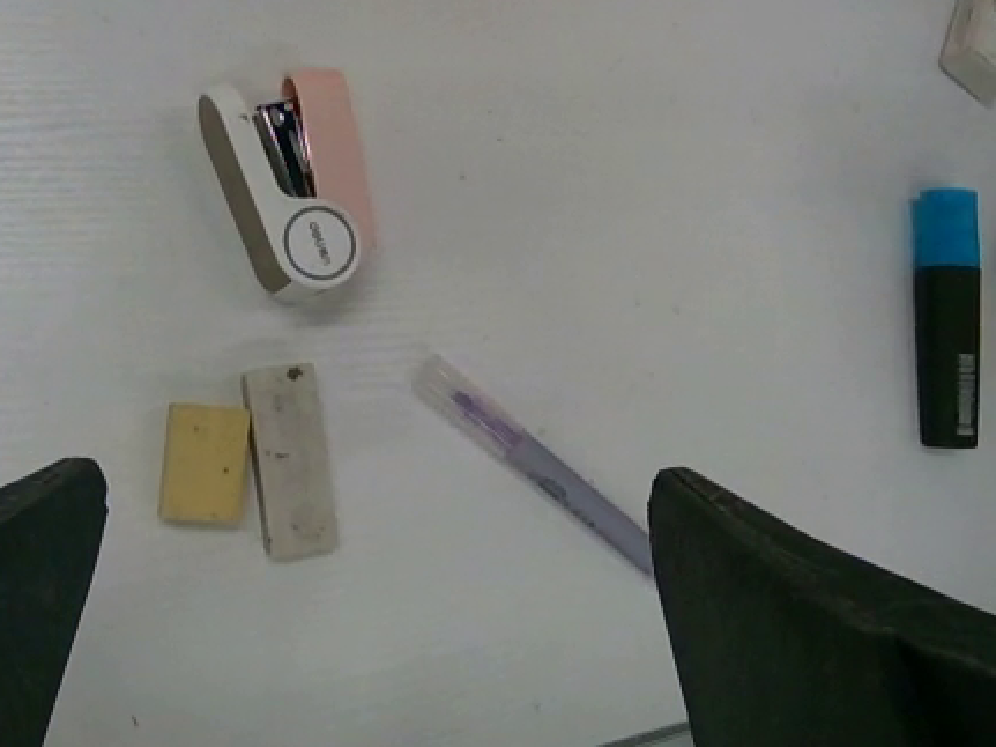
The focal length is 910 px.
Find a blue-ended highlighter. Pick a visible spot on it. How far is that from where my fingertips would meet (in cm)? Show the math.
Where the fingertips would meet: at (370, 479), depth ~ 14.9 cm
Blue-ended highlighter: at (946, 213), depth ~ 35.9 cm
Forward = object depth - fingertip depth = 35.9 - 14.9 = 21.0 cm
Right of the fingertips ~ 22.3 cm
Down from the fingertips ~ -8.2 cm
Distance = sqrt(forward**2 + right**2 + down**2) = sqrt(21.0**2 + 22.3**2 + (-8.2)**2) = 31.7 cm
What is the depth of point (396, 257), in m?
0.29
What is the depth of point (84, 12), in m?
0.26
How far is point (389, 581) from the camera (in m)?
0.28
